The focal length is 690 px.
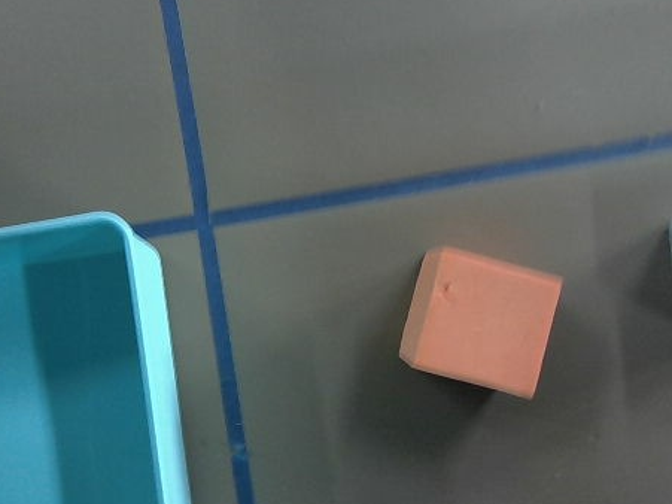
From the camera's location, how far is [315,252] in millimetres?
411

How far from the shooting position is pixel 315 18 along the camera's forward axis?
0.414m

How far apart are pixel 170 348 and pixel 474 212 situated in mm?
194

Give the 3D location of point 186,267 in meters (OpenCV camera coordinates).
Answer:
(-0.088, 0.009, 0.407)

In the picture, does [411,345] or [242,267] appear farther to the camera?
[242,267]

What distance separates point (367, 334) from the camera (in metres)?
0.411

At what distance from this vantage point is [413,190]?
0.415 m

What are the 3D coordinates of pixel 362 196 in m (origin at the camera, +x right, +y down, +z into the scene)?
(0.016, -0.033, 0.413)

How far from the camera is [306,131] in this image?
412mm

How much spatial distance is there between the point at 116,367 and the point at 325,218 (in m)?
0.151

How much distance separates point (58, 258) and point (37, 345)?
0.173ft

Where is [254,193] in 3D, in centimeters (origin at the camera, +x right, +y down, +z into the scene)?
(-4.9, -3.5, 41.0)

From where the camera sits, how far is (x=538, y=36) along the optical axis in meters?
0.420

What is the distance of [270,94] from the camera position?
1.350 feet

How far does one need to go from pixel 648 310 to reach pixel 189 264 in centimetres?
27.2

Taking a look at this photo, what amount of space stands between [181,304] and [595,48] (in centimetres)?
29.0

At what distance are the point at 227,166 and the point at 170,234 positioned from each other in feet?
0.174

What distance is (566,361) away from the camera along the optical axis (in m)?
0.417

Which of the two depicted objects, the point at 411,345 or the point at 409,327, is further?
the point at 409,327

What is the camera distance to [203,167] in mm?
409
